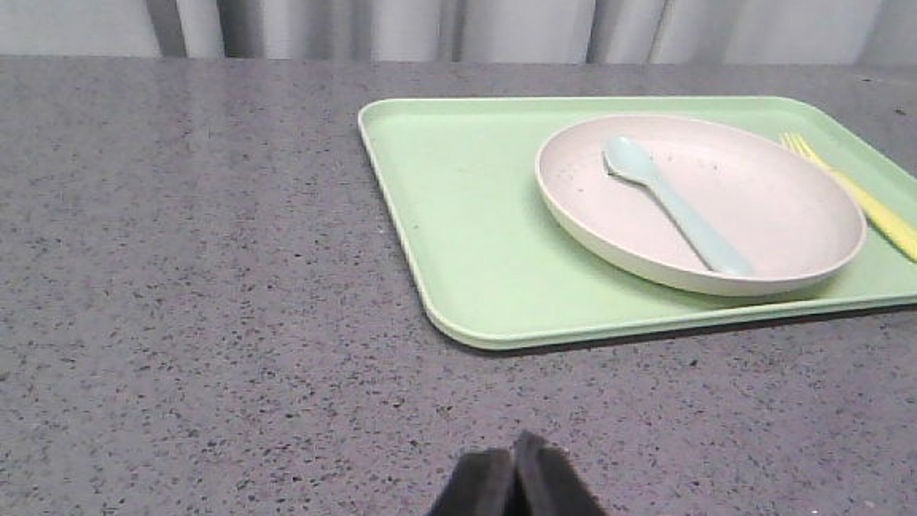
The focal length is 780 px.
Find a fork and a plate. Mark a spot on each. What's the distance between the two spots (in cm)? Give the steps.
Fork: at (908, 239), depth: about 49.3 cm
Plate: at (787, 215), depth: about 50.2 cm
Difference in the image plane: about 7.4 cm
Depth difference = 50.2 - 49.3 = 0.9 cm
Total distance = sqrt(difference in the image plane^2 + depth difference^2) = sqrt(7.4^2 + 0.9^2) = 7.5 cm
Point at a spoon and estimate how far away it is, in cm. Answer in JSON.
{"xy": [628, 160], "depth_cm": 52.1}
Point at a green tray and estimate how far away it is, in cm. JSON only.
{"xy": [503, 282], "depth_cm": 41.7}
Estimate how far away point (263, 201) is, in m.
0.45
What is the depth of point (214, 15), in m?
0.60
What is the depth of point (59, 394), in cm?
32.1
